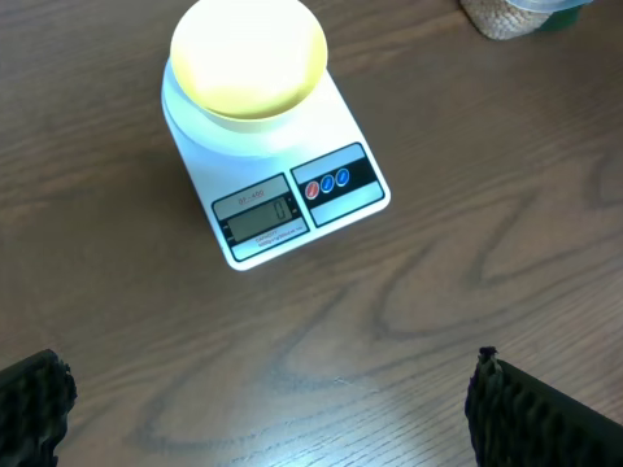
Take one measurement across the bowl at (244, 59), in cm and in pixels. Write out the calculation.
Physical size ~ 11.8 cm
Edges: (170, 59), (326, 59)
Size in the image = 326 - 170 = 156 px
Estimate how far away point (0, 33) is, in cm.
41.4
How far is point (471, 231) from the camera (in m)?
0.372
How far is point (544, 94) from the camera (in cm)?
40.7
